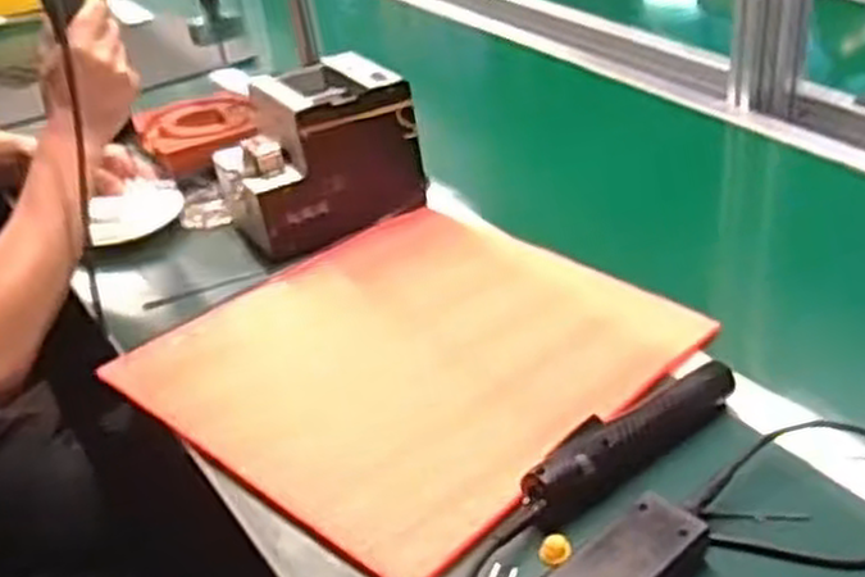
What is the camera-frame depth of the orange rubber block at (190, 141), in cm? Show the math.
Opposite edges: (142, 151), (256, 117)
True span across the line of sight ≈ 13.9 cm
Span in pixels = √((256 - 142)² + (151 - 117)²) = 119 px
Focal length ≈ 960 px
Distance = focal length · true span / span in pixels = 960 · 13.9 / 119 = 112.1 cm
